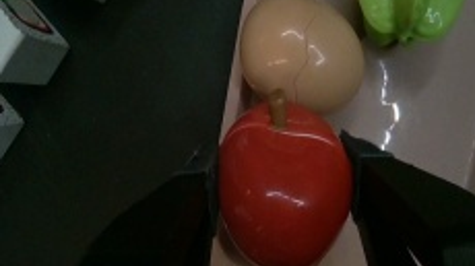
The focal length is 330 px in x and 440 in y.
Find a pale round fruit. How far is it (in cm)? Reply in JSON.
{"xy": [306, 48], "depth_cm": 13.7}
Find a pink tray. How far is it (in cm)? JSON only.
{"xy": [459, 102], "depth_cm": 17.7}
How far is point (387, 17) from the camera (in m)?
0.149
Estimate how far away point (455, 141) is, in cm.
17.8
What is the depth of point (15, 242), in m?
0.179
